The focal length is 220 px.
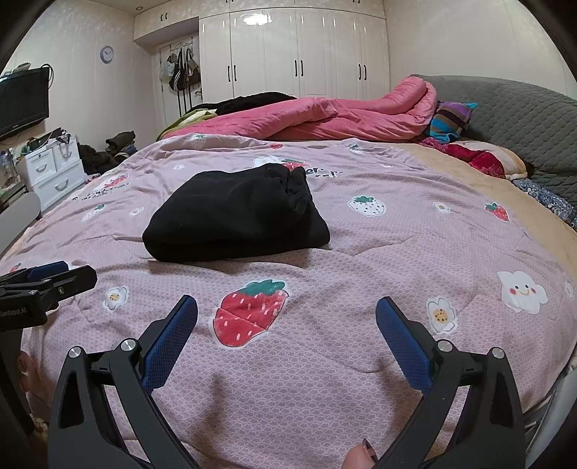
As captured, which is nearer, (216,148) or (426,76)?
(216,148)

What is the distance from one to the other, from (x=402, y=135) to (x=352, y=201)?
3.158 feet

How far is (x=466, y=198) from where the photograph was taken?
1.113 feet

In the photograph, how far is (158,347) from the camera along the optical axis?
0.215 feet

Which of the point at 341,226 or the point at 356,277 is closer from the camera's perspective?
the point at 356,277

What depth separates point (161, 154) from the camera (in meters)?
0.673

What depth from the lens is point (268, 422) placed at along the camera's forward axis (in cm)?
9.1

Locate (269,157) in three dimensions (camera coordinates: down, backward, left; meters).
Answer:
(-0.231, -0.614, 0.051)

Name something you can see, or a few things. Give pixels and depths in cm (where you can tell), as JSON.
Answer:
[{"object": "grey headboard", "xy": [523, 115]}, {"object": "rumpled pink duvet", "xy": [325, 115], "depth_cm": 96.4}]

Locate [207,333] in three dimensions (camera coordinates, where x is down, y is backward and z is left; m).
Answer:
(0.072, -0.147, 0.060)

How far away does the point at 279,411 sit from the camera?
0.318 feet

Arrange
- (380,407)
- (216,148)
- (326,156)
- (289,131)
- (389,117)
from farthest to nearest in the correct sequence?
(389,117) → (289,131) → (216,148) → (326,156) → (380,407)

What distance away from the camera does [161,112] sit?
2.667m

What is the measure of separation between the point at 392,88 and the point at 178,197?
3.063 meters

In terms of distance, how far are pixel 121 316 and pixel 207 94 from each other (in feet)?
9.370

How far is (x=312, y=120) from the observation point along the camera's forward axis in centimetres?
95.5

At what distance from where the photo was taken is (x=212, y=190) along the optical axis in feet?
0.828

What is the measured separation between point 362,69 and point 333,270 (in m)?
2.965
